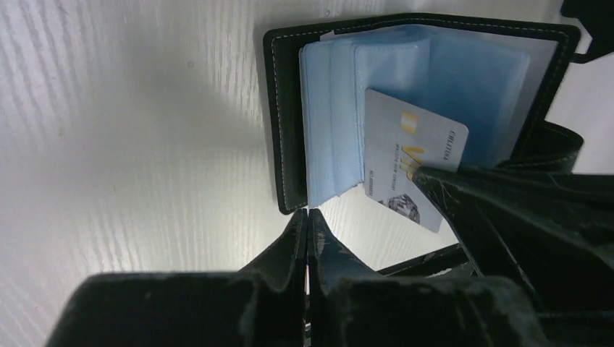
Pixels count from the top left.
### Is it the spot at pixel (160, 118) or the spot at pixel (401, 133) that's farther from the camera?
The spot at pixel (401, 133).

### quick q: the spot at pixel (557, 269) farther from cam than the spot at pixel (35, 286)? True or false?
False.

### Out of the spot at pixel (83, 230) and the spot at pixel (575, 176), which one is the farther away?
The spot at pixel (83, 230).

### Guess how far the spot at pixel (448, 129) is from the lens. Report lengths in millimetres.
138 millimetres.

